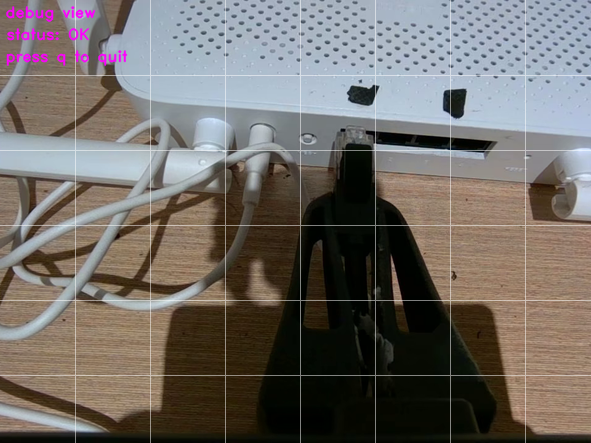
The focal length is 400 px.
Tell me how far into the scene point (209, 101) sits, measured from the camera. about 132 millimetres
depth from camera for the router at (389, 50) about 137 millimetres
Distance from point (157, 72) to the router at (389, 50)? about 80 millimetres
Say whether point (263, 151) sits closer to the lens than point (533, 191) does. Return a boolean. true
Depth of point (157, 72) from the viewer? about 136 millimetres
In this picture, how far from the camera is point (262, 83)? about 133 millimetres
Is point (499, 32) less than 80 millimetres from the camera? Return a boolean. false
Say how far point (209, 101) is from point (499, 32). about 107 millimetres
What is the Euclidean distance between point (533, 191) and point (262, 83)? about 117 millimetres
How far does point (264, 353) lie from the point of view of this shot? about 132 millimetres
